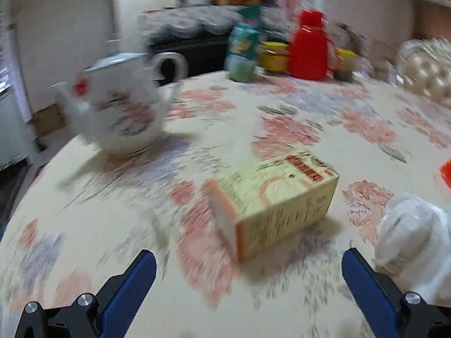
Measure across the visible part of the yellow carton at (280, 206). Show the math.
Physical span ≈ 6.7 cm
Edge pixels: (257, 164), (295, 233)
Span in the image = √((295 - 257)² + (233 - 164)²) = 79 px
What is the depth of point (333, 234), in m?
0.193
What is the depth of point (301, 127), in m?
0.365
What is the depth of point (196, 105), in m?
0.451
